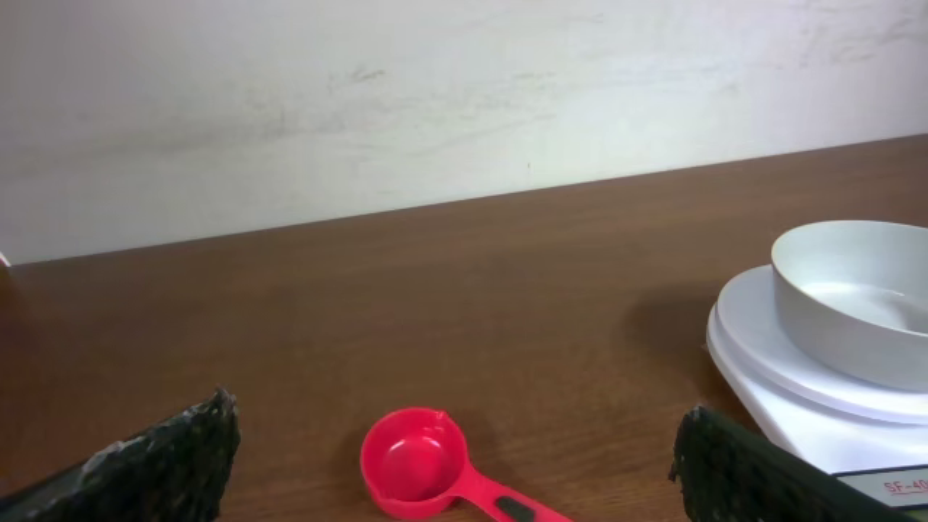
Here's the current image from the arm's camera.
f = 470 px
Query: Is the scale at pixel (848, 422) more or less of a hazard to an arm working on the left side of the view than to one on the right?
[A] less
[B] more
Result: [A] less
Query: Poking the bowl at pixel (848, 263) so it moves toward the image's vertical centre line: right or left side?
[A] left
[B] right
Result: [B] right
